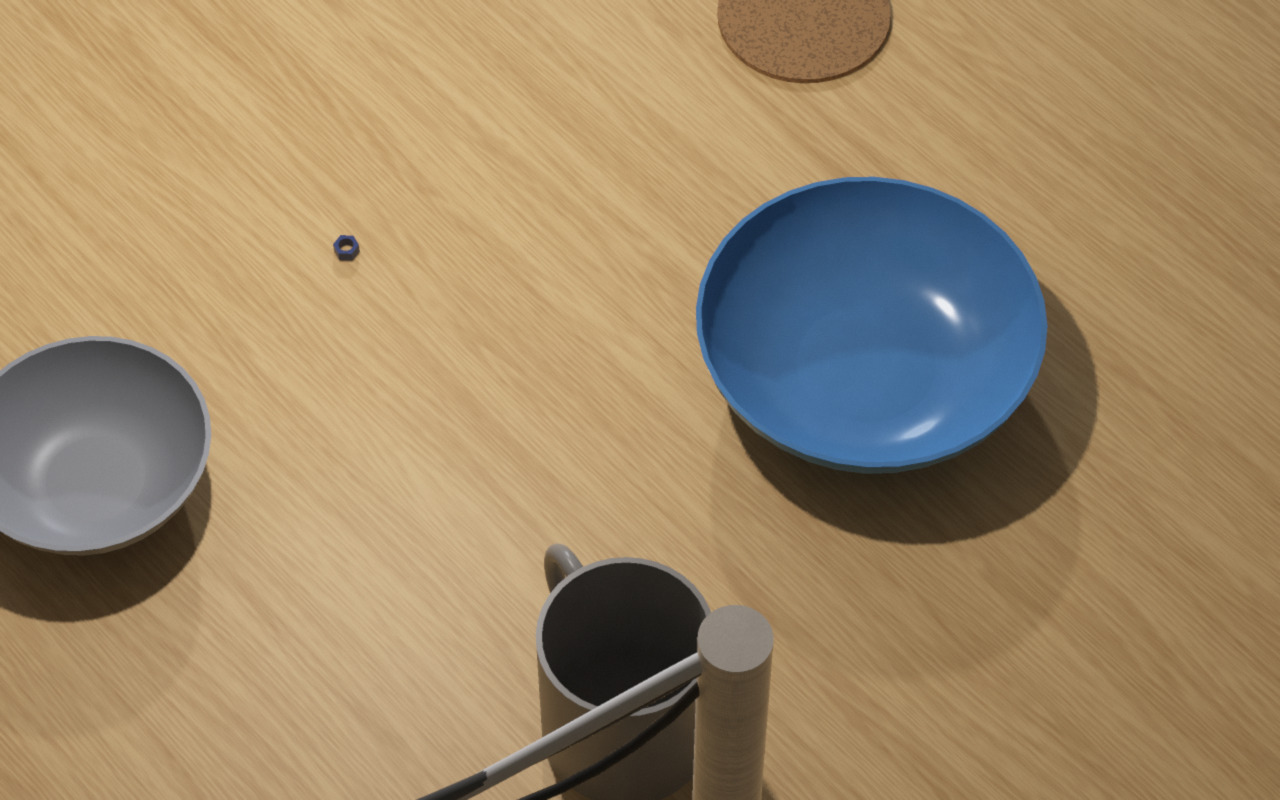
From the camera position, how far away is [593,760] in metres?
1.474

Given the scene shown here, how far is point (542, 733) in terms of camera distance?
1.520m

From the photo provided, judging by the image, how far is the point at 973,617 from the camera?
5.150 feet

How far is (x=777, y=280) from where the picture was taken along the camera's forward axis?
1.668m

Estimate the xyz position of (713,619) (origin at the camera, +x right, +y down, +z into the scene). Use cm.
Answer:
(2.8, 8.3, 113.1)

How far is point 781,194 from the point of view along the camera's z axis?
5.439ft

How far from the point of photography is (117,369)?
162.4cm

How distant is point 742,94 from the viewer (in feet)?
5.768

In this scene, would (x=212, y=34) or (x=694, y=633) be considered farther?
(x=212, y=34)

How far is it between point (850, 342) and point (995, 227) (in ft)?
0.334

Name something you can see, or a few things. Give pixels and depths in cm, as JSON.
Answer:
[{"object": "bowl", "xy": [97, 444], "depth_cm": 162.3}, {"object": "nut", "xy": [343, 242], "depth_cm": 169.6}]

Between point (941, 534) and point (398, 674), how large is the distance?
0.979 feet

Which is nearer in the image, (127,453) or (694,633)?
(694,633)

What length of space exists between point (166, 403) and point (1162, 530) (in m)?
0.540

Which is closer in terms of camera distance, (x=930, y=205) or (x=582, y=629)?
(x=582, y=629)

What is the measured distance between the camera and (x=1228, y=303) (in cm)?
167.7

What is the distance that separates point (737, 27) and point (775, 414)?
0.278m

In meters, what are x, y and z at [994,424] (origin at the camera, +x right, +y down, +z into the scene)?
(0.187, 0.013, 1.576)
